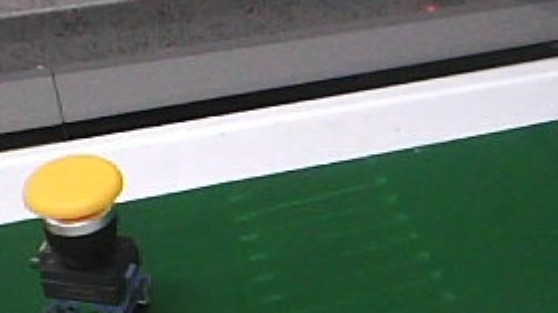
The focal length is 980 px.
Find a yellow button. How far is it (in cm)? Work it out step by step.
Pixel: (71, 189)
Edge pixels: (25, 188), (121, 188)
Apparent span = 121 - 25 = 96 px
True span ≈ 3.7 cm
Depth = focal length · true span / apparent span = 980 · 3.7 / 96 = 37.8 cm
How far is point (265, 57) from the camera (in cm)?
66.9
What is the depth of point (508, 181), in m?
0.48
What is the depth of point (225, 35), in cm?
64.0
